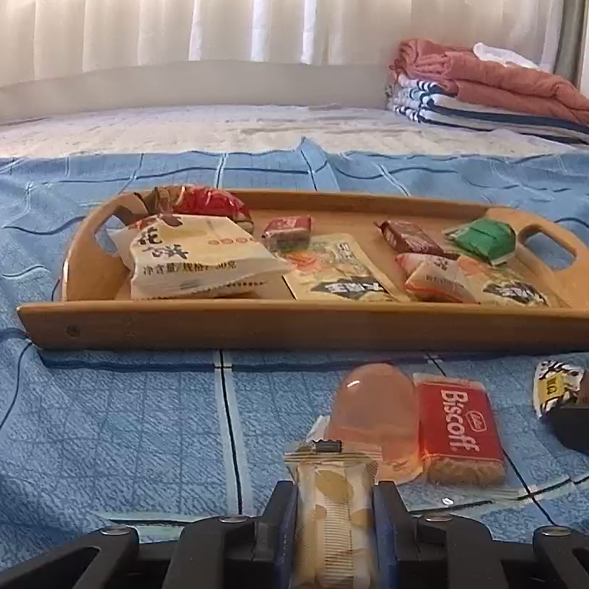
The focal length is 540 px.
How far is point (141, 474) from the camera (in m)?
0.18
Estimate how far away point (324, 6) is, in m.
1.39
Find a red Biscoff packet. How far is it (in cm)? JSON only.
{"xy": [457, 426], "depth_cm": 21.8}
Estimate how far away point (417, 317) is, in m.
0.28
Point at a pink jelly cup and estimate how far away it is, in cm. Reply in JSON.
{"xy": [374, 408], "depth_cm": 20.0}
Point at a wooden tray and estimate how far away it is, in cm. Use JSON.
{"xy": [342, 332], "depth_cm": 27.7}
